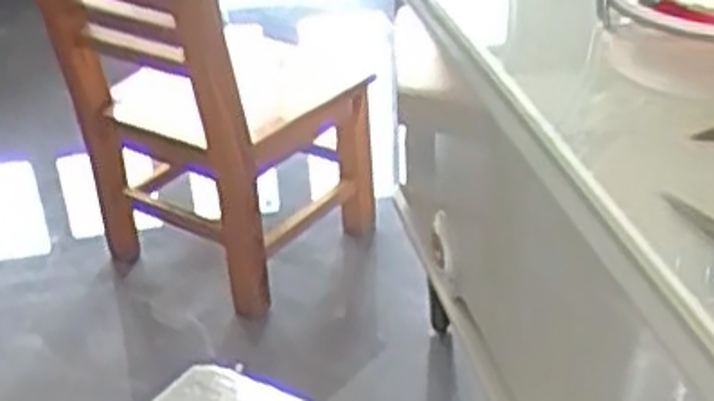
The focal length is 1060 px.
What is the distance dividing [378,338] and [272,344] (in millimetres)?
208

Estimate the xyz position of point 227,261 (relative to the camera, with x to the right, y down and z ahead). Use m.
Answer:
(-0.157, 0.074, 1.292)

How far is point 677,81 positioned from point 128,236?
829mm

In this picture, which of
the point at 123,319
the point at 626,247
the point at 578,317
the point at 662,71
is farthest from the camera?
the point at 123,319

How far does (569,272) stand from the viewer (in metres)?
1.099

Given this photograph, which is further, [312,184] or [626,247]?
[312,184]

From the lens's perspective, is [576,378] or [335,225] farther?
[335,225]

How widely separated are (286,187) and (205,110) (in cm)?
36.5

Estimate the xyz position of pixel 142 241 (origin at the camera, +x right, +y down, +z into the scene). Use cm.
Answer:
(-27.5, 5.3, 136.8)

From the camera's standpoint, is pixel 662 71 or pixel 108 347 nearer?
pixel 662 71

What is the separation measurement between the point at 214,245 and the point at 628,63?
61.7cm

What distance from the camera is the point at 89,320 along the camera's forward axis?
1389mm

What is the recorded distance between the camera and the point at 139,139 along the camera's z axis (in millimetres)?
1274

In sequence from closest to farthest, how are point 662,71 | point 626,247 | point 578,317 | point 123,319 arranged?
point 626,247 → point 662,71 → point 578,317 → point 123,319

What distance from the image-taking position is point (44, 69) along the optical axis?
6.265ft

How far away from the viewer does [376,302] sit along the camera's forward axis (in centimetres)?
142.1

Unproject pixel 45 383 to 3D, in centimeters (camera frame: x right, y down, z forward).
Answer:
(-36.0, 21.2, 123.5)

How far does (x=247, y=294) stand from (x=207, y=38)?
337 mm

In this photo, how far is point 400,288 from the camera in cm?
135.0

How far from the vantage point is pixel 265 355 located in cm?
128.4

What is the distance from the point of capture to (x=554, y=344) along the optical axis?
1227mm

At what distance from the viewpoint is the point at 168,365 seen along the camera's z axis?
1274mm

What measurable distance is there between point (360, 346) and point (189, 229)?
318 mm
